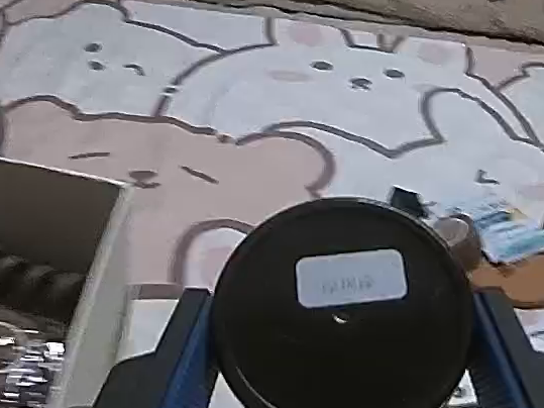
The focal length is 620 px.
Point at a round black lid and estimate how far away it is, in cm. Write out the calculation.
Pixel: (344, 323)
Edges: (240, 401), (445, 247)
Size in the image = sqrt((445 - 240)^2 + (401 - 247)^2) = 256 px
Actual size ≈ 4.7 cm
Depth = focal length * actual size / size in the image = 620 * 4.7 / 256 = 11.4 cm
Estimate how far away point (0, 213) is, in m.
0.297
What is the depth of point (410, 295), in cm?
11.1
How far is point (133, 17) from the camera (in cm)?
75.8
